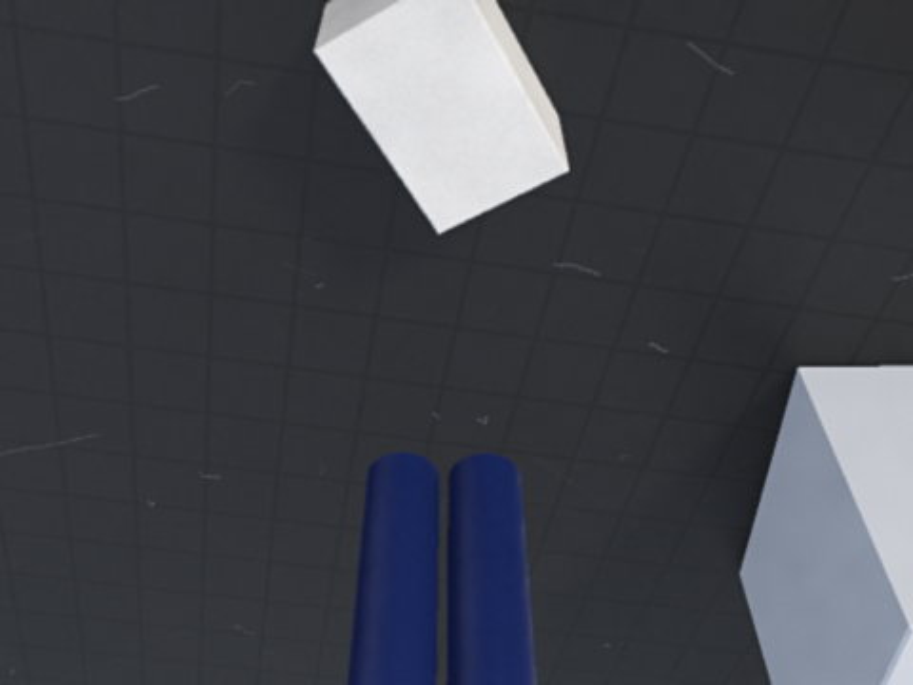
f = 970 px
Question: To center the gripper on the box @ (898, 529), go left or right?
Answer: Right.

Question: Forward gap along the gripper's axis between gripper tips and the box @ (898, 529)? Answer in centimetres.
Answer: 7.2 cm.

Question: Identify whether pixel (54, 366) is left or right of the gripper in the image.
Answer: Left.

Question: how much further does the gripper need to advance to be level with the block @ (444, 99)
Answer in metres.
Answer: 0.103 m.

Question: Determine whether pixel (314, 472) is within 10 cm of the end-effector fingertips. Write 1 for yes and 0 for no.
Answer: 0

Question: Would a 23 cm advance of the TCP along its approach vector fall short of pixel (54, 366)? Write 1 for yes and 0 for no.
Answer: 0

